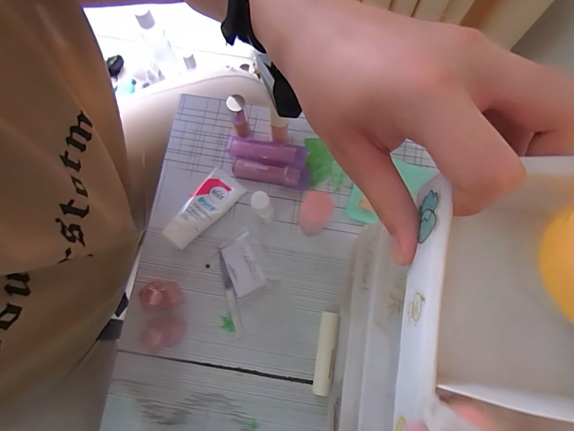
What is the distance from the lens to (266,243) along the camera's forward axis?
0.384 m

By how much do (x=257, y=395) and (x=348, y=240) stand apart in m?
0.187

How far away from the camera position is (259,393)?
1.146 feet

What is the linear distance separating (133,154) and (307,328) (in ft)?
1.107

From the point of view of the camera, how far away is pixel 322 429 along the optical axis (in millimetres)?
339

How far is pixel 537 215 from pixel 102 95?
1.219 ft

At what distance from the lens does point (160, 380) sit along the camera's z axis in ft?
1.153

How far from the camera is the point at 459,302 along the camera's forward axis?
18.0 centimetres

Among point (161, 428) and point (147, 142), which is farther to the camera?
point (147, 142)

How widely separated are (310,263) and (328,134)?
21.6cm

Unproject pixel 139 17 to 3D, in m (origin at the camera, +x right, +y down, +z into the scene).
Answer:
(-0.343, -0.460, 0.805)

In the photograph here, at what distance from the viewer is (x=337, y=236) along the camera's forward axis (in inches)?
15.17

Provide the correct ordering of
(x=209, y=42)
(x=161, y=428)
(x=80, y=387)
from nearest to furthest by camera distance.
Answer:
1. (x=161, y=428)
2. (x=80, y=387)
3. (x=209, y=42)

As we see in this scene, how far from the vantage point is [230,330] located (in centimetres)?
36.1

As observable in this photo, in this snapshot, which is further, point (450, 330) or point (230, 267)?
point (230, 267)

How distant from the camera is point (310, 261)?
1.244 feet

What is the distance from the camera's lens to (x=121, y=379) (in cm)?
35.0

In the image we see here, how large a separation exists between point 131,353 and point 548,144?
383mm

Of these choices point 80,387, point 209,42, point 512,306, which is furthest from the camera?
point 209,42

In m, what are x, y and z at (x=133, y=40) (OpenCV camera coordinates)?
(-0.400, -0.455, 0.898)

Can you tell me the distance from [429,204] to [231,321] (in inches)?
10.30

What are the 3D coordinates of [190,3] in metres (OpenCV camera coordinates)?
(-0.095, -0.209, 0.340)
